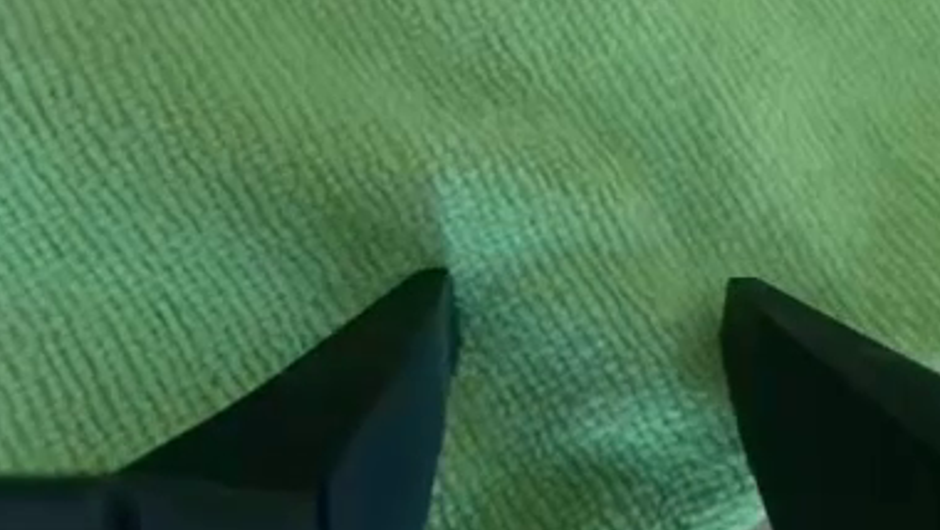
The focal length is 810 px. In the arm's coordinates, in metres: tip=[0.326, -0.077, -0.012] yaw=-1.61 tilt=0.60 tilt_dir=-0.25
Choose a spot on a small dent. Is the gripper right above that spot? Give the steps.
Small dent: pixel (471, 234)
Spot straight below the gripper: (594, 321)
Offset right in the image ~ -0.017 m
Offset up in the image ~ 0.010 m
Image right, in the arm's axes = (cos(yaw), sin(yaw)) = (cos(-1.61), sin(-1.61)) = (-0.039, -0.999)
Image up, in the arm's axes = (-sin(yaw), cos(yaw)) = (0.999, -0.039)
Move = offset right * image right + offset up * image up = -0.017 * (-0.039, -0.999) + 0.010 * (0.999, -0.039) = (0.011, 0.017) m
Target = tip + move = (0.326, -0.077) + (0.011, 0.017) = (0.337, -0.060) m
Distance to move = sqrt(0.011**2 + 0.017**2) = 0.02025 m
Lined up (within 0.02 m)? 0.02025 >= 0.02, so no
